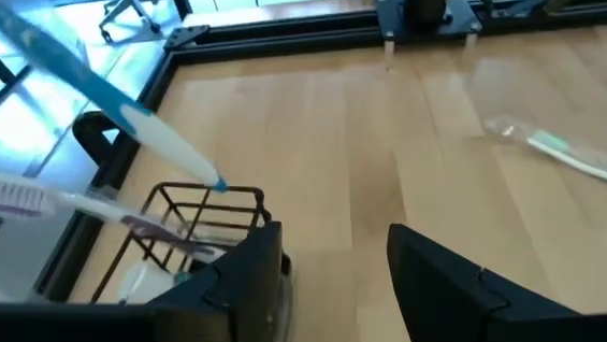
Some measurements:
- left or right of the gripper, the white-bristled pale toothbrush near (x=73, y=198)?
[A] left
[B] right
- A
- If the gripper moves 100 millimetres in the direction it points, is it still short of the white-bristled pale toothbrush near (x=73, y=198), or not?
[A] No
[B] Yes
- A
